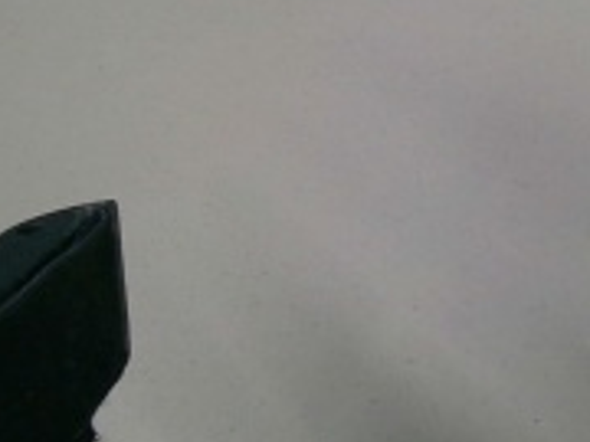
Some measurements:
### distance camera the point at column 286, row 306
About 15.6cm.

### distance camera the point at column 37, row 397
About 7.1cm.

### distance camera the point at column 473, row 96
About 16.9cm.

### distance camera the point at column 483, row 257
About 14.7cm.

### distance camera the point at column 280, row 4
About 20.8cm.

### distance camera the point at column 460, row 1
About 18.6cm.

